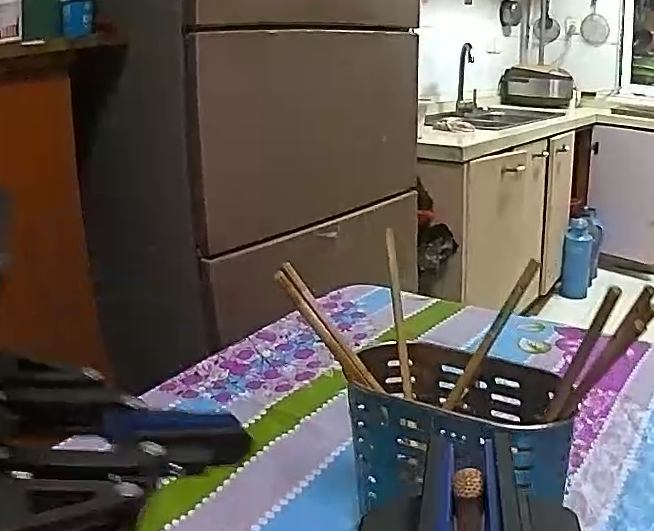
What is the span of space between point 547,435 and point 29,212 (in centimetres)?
90.5

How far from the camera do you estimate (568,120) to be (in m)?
2.39

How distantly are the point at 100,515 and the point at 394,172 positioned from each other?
1.12 meters

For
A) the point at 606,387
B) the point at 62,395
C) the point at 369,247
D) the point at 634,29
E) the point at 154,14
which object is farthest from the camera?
the point at 634,29

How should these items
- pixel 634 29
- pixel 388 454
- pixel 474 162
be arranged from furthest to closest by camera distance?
pixel 634 29 → pixel 474 162 → pixel 388 454

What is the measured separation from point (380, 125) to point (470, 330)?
1.864ft

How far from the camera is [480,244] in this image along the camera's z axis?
1834 mm

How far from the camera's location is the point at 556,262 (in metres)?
2.55

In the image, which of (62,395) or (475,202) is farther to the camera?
(475,202)

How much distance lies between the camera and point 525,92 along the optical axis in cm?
292.3

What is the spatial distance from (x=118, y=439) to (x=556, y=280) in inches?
103.49

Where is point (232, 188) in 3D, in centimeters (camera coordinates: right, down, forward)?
(-15.0, -11.9, 95.5)

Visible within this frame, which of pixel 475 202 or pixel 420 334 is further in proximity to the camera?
pixel 475 202

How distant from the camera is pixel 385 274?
1.29m

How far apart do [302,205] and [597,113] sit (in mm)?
2219

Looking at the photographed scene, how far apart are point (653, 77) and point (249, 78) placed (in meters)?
2.89

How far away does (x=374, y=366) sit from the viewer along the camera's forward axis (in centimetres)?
42.0

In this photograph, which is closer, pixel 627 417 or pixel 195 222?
pixel 627 417

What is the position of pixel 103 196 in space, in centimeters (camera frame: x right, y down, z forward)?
(-44.2, -13.4, 114.9)

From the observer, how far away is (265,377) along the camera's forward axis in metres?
0.67

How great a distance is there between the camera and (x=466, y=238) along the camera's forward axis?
1.76 metres

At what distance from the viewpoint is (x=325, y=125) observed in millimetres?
1071

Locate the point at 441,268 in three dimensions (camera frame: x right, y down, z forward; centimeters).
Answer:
(33.4, 0.9, 178.0)
